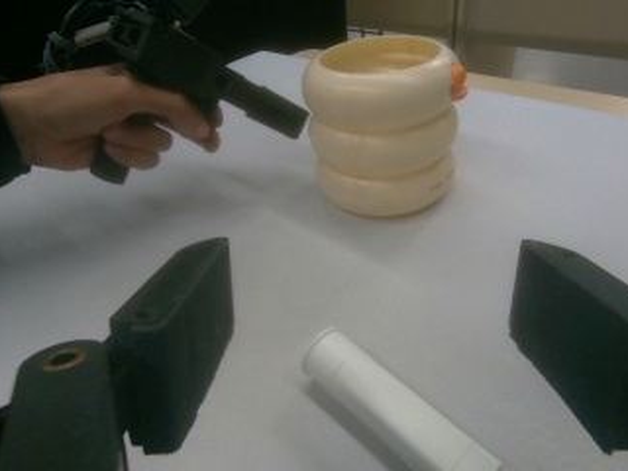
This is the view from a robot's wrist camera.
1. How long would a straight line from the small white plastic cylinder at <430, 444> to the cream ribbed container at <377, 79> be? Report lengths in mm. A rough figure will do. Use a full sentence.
The actual distance between the small white plastic cylinder at <430, 444> and the cream ribbed container at <377, 79> is close to 188mm.
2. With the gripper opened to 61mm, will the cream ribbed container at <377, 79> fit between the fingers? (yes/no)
no
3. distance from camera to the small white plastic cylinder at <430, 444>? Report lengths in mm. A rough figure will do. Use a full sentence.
In camera coordinates, the small white plastic cylinder at <430, 444> has a depth of 159mm.
